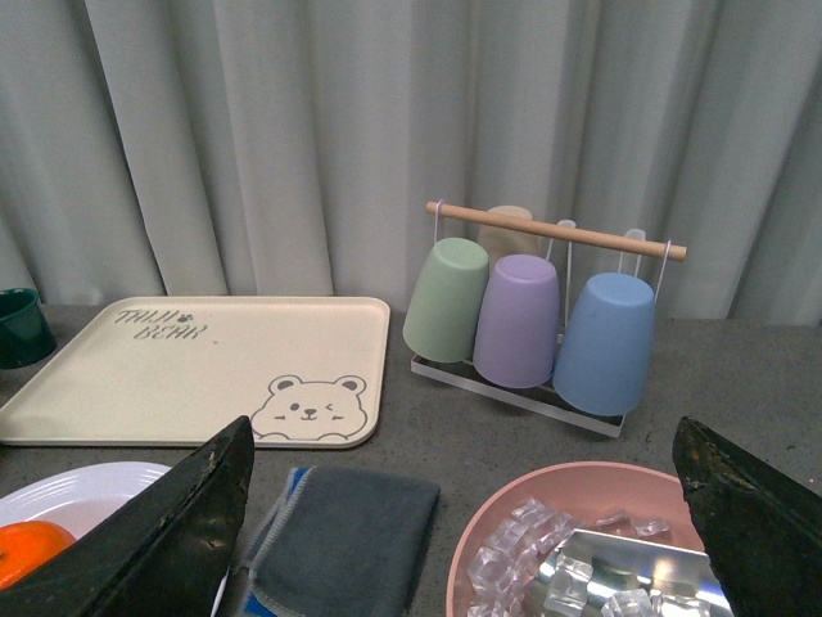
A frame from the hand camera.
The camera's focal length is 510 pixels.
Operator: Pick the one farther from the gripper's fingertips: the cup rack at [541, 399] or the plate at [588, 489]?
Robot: the cup rack
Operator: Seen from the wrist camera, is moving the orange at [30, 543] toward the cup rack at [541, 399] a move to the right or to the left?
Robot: right
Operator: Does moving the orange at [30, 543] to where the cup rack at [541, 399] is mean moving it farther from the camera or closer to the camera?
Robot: farther
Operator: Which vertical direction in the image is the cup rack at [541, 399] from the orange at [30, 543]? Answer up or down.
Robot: up
